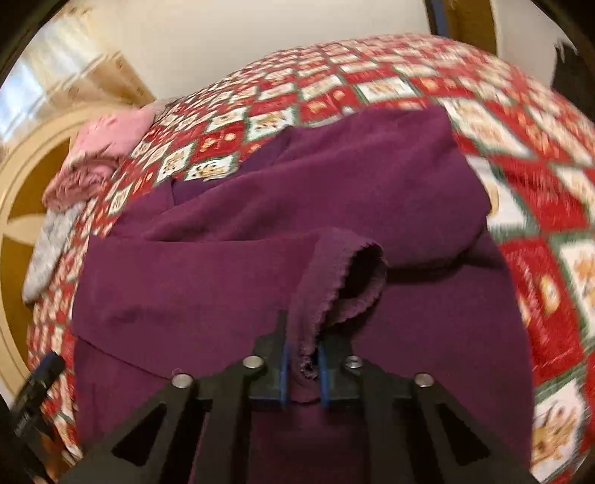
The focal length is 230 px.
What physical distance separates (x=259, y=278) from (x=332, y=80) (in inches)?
15.62

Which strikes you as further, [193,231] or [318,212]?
[193,231]

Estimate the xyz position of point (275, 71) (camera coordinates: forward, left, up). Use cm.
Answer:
(57.7, 7.0, 53.4)

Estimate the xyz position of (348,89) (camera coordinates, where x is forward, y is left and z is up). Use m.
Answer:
(0.305, -0.080, 0.246)

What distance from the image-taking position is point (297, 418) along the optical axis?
0.094 meters

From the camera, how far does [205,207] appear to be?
0.627ft

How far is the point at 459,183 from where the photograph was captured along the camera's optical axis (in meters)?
0.118

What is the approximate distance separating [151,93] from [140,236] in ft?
5.939

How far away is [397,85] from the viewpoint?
0.269 m

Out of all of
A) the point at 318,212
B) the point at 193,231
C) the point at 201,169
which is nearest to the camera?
the point at 318,212

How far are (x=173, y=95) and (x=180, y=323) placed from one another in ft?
6.412

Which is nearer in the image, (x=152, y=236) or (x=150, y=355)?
(x=150, y=355)

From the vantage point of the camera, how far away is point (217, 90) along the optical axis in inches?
28.54

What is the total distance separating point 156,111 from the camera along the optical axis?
94.3 cm

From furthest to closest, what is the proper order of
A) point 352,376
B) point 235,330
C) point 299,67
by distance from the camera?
point 299,67 → point 235,330 → point 352,376

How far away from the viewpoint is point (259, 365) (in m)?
0.074

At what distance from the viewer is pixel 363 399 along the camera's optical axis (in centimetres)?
5.7

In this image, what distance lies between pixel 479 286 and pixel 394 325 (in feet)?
0.174

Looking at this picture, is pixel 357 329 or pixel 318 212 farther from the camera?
pixel 318 212

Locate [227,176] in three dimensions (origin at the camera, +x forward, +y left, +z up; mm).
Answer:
(264, 84, 80)

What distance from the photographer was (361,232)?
133 millimetres

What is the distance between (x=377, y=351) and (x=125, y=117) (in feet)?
3.966

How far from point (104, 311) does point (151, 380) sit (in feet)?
0.313
